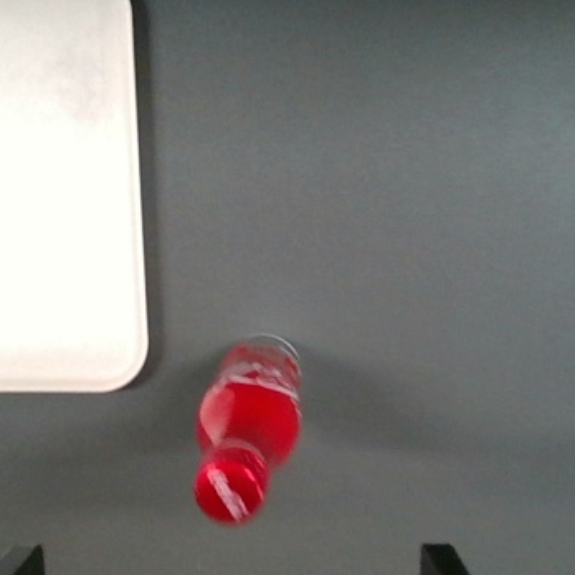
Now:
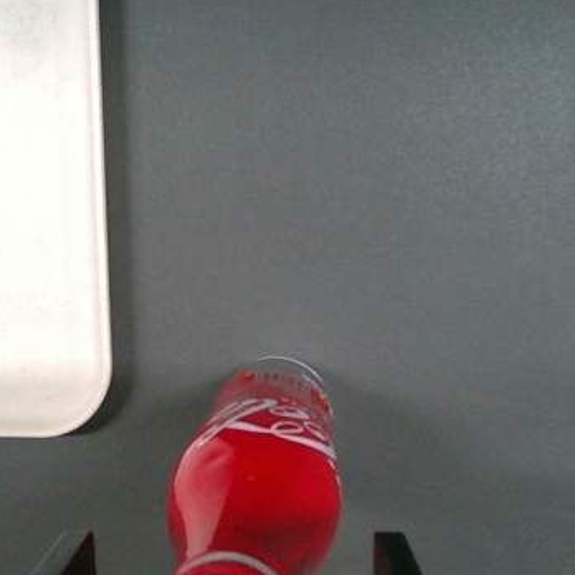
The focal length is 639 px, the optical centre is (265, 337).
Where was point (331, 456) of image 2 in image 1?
[294, 397]
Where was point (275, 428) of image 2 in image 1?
[259, 381]
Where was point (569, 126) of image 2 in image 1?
[463, 172]
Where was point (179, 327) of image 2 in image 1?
[194, 314]
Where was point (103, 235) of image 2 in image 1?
[140, 250]
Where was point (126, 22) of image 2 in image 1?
[154, 101]
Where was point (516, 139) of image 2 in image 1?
[427, 182]
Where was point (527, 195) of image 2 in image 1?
[435, 220]
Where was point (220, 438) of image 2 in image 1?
[227, 387]
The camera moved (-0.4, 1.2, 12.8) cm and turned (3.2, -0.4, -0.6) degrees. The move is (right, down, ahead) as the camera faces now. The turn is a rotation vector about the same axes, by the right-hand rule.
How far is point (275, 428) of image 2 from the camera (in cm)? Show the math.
Same point in image 1: (259, 381)
Lens distortion: small
Corrected for the turn = (259, 381) rotated by (-3.2, 0.4, 0.6) degrees = (263, 417)
Disparity in x = 263 - 275 = -12 px
Pixels from centre = 263 - 265 = -2 px
Depth = (focal length * move right - pixels from centre * move ahead) / disparity = (639 * (-0.4) - (-2) * 12.8) / (-12) = (-255.6 - (-25.6)) / (-12) = -230 / (-12) = 19.2 cm
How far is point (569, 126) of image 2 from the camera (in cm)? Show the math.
Same point in image 1: (463, 172)
Lens distortion: small
Corrected for the turn = (463, 172) rotated by (-3.2, 0.4, 0.6) degrees = (467, 211)
Disparity in x = 467 - 569 = -102 px
Pixels from centre = 467 - 265 = 202 px
Depth = (focal length * move right - pixels from centre * move ahead) / disparity = (639 * (-0.4) - 202 * 12.8) / (-102) = (-255.6 - 2585.6) / (-102) = -2841.2 / (-102) = 27.9 cm
